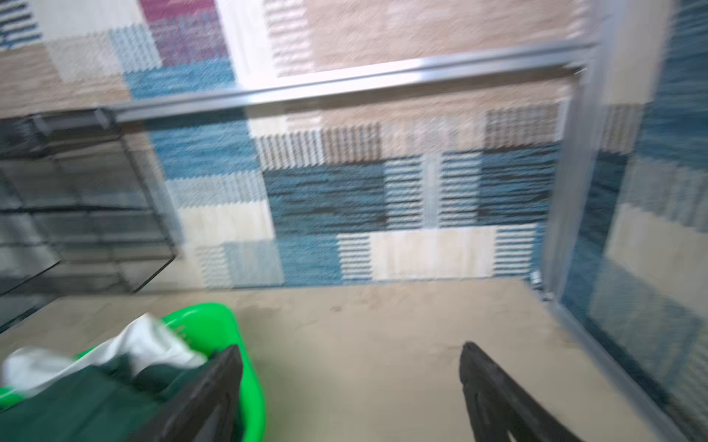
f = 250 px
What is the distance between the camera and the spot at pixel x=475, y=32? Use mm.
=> Somewhere near 379mm.
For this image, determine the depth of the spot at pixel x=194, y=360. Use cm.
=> Approximately 31.0cm.
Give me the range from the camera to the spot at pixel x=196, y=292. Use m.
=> Looks like 0.551m.
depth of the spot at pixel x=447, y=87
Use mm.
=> Estimated at 416mm.
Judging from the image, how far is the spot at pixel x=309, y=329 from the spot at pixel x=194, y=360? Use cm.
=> Around 17.4cm.
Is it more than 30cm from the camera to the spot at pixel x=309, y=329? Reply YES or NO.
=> YES
